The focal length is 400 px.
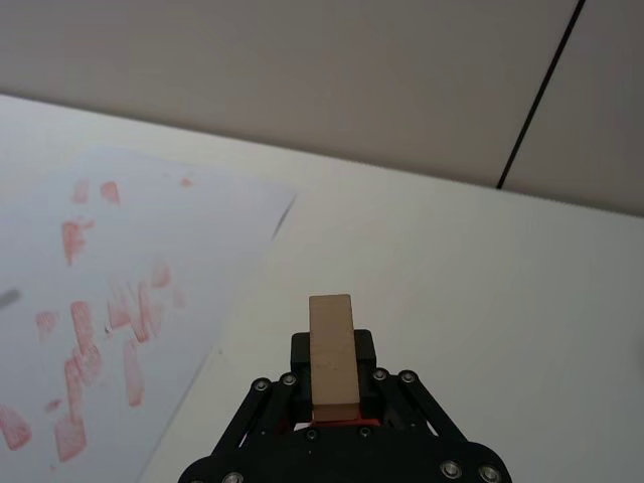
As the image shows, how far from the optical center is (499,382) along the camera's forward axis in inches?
10.20

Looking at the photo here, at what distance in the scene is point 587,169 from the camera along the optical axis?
374mm

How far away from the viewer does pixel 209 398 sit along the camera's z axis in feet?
0.791

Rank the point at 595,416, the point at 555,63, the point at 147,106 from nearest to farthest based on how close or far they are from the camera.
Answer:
the point at 595,416 → the point at 555,63 → the point at 147,106

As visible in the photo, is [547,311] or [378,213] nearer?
[547,311]

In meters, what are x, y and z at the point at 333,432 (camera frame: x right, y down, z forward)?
(0.003, 0.054, 0.111)

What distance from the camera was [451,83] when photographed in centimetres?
35.6

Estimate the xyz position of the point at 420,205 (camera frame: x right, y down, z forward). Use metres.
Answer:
(0.088, -0.033, 0.362)

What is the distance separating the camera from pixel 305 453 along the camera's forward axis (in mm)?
104

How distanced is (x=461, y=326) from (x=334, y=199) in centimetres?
15.2

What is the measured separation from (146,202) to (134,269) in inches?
2.80

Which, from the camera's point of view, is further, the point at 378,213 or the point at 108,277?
the point at 378,213

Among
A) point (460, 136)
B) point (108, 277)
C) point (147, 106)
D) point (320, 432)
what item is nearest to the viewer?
point (320, 432)

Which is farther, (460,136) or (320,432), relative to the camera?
(460,136)

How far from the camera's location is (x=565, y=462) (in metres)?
0.231

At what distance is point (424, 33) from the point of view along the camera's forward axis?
0.338m

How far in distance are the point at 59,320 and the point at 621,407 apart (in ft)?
1.227

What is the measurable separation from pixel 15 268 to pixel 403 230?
0.298 meters

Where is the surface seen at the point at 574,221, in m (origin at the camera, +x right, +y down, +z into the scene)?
(0.233, -0.018, 0.365)

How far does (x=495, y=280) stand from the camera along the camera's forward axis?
0.315 m

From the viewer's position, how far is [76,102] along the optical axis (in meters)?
0.460

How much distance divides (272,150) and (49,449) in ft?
0.964

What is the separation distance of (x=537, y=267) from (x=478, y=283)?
0.058 metres
